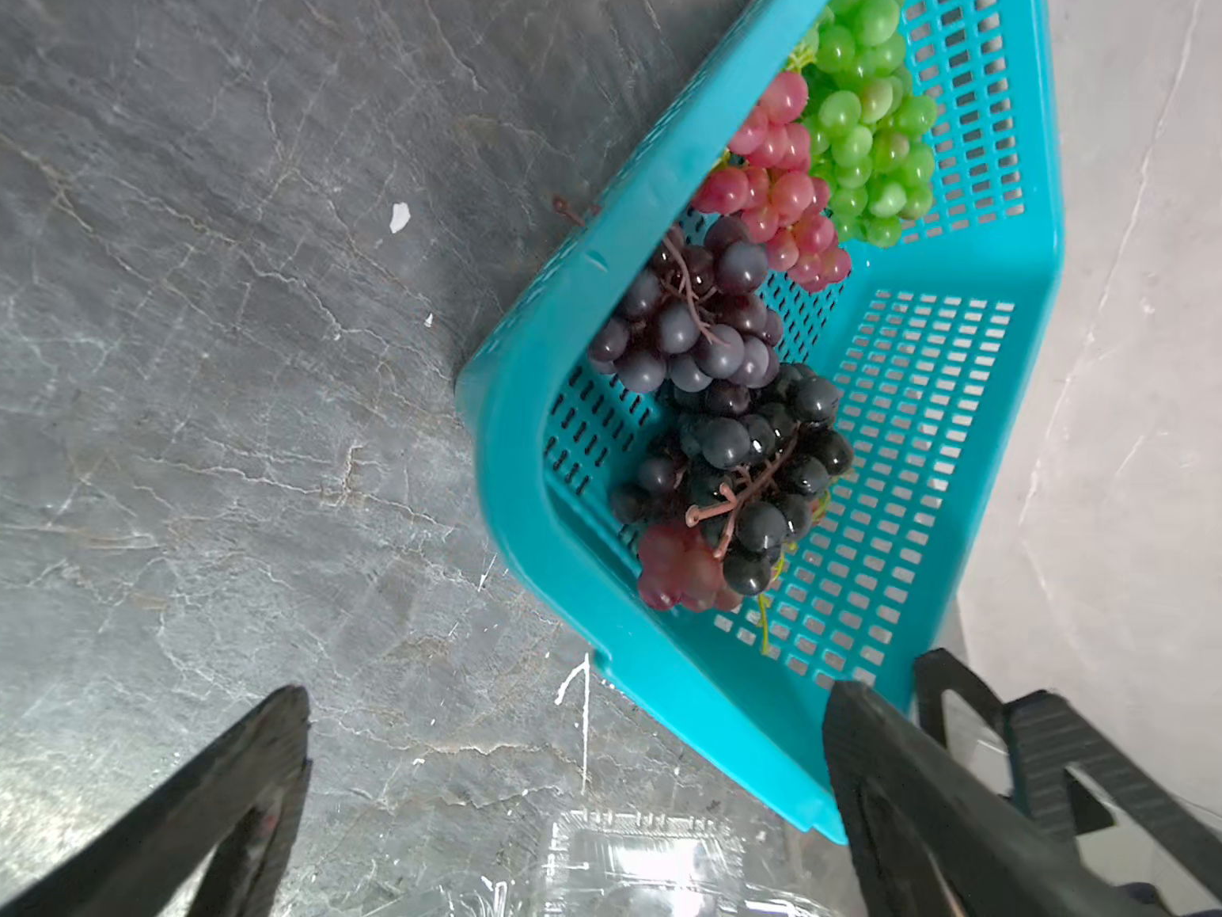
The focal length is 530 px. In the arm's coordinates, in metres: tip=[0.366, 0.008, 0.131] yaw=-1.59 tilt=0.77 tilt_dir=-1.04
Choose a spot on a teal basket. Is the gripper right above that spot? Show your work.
Teal basket: pixel (923, 334)
Going straight down, the gripper lands at: (355, 548)
Gap right in the picture ≈ 0.319 m
Gap up in the picture ≈ 0.075 m
Picture right, in the arm's axes = (cos(yaw), sin(yaw)) = (cos(-1.59), sin(-1.59)) = (-0.019, -1.000)
Picture up, in the arm's axes = (-sin(yaw), cos(yaw)) = (1.000, -0.019)
Move = gap right * picture right + gap up * picture up = 0.319 * (-0.019, -1.000) + 0.075 * (1.000, -0.019) = (0.069, -0.320) m
New position = tip + move = (0.366, 0.008) + (0.069, -0.320) = (0.435, -0.312) m
Length of the move = sqrt(0.069^2 + (-0.320)^2) = 0.327 m
Lined up (within 0.02 m)? 0.327 >= 0.02, so no
